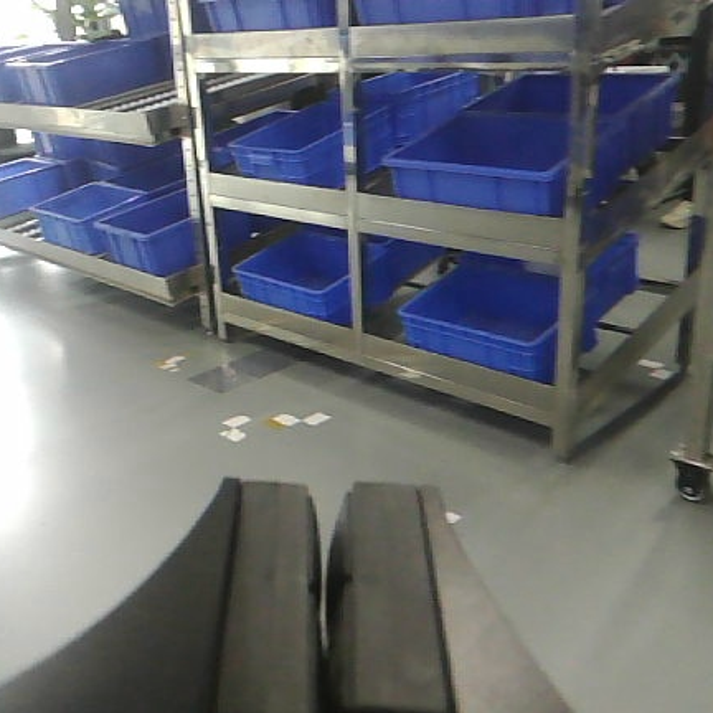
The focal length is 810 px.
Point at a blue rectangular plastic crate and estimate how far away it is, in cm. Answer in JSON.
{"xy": [63, 230], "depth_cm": 305.1}
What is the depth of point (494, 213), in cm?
181.5
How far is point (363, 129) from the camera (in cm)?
207.1
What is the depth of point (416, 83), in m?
2.593
